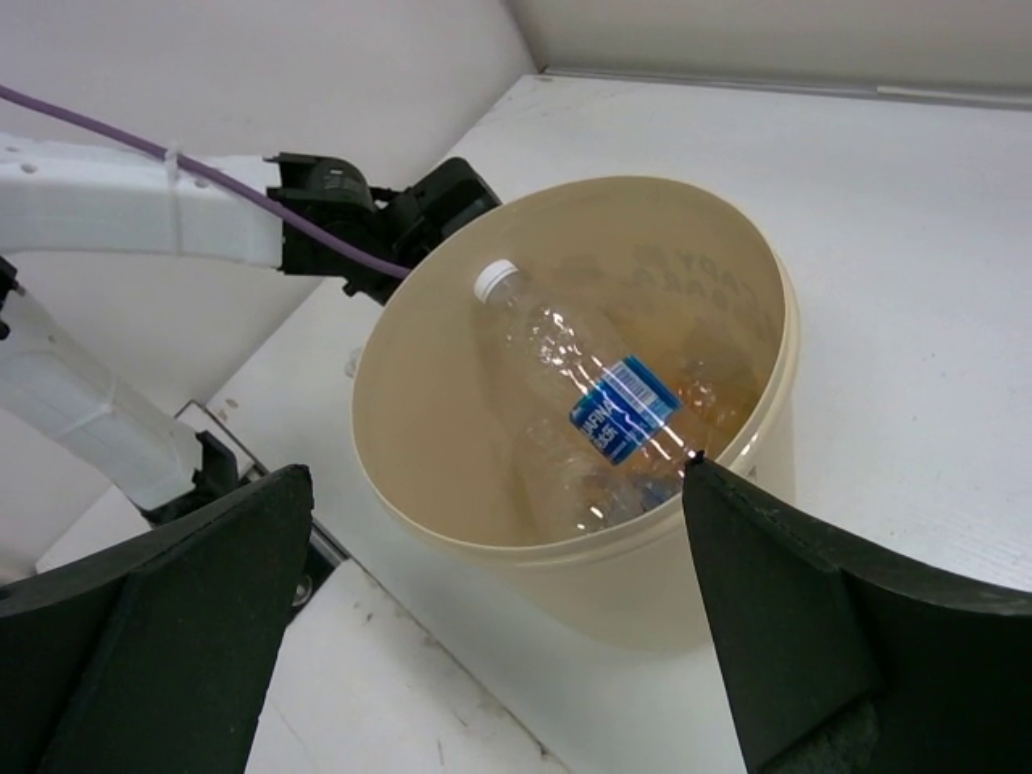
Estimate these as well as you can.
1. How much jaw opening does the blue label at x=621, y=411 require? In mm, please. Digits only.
52
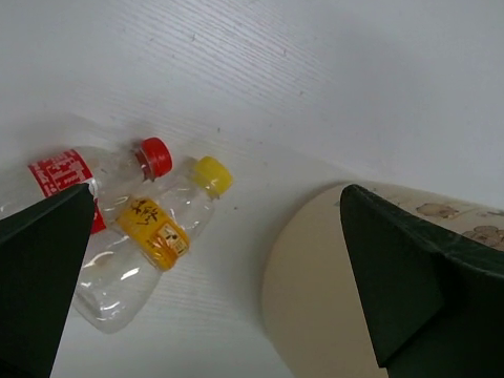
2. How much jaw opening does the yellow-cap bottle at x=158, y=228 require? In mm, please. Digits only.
53
